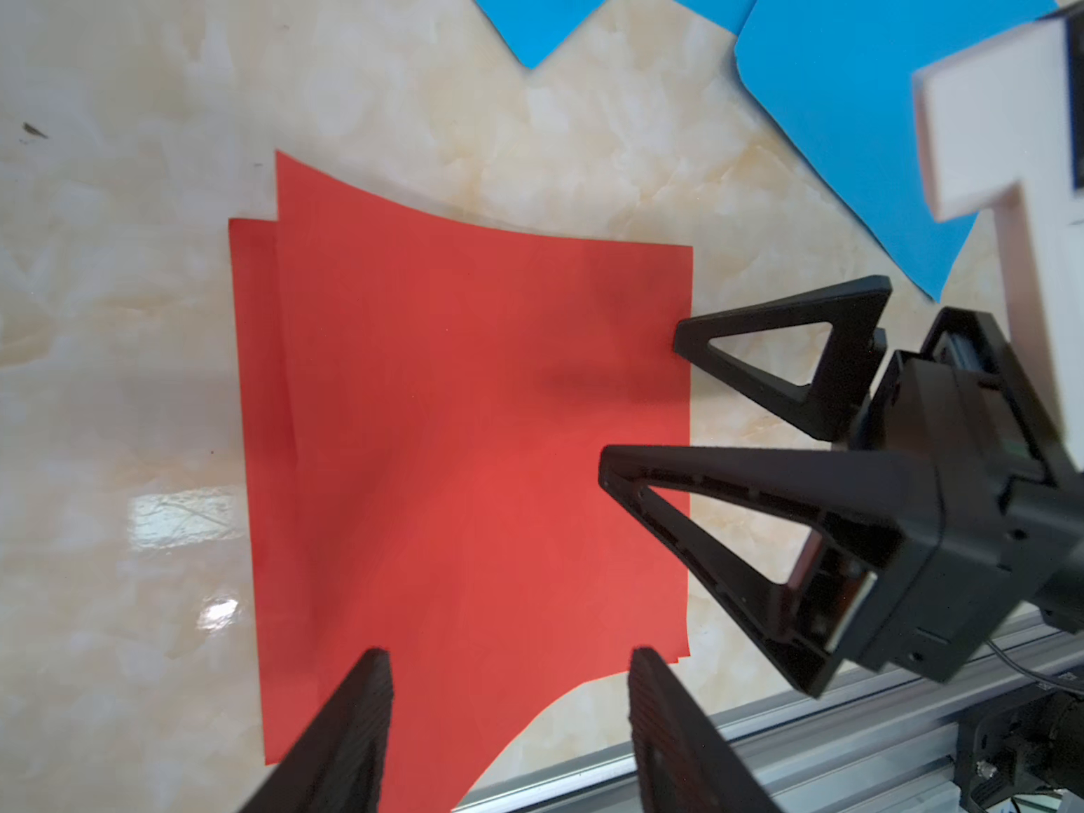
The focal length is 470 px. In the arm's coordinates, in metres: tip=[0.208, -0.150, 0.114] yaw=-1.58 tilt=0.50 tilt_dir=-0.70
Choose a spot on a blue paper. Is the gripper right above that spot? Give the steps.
Blue paper: at (829, 59)
Where the gripper would land: (431, 518)
Offset right in the picture: about 0.202 m
Offset up in the picture: about 0.202 m
Picture right, in the arm's axes = (cos(yaw), sin(yaw)) = (cos(-1.58), sin(-1.58)) = (-0.009, -1.000)
Picture up, in the arm's axes = (-sin(yaw), cos(yaw)) = (1.000, -0.009)
Move = offset right * picture right + offset up * picture up = 0.202 * (-0.009, -1.000) + 0.202 * (1.000, -0.009) = (0.200, -0.204) m
Target = tip + move = (0.208, -0.150) + (0.200, -0.204) = (0.408, -0.354) m
Length of the move = sqrt(0.200^2 + (-0.204)^2) = 0.286 m
Lined up (within 0.02 m)? 0.286 >= 0.02, so no
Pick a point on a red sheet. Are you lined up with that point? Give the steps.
Red sheet: at (479, 354)
Where the gripper would land: (431, 518)
Offset right in the picture: about 0.020 m
Offset up in the picture: about 0.063 m
Picture right, in the arm's axes = (cos(yaw), sin(yaw)) = (cos(-1.58), sin(-1.58)) = (-0.009, -1.000)
Picture up, in the arm's axes = (-sin(yaw), cos(yaw)) = (1.000, -0.009)
Move = offset right * picture right + offset up * picture up = 0.020 * (-0.009, -1.000) + 0.063 * (1.000, -0.009) = (0.063, -0.021) m
Target = tip + move = (0.208, -0.150) + (0.063, -0.021) = (0.271, -0.171) m
Length of the move = sqrt(0.063^2 + (-0.021)^2) = 0.066 m
Lined up (within 0.02 m)? 0.066 >= 0.02, so no
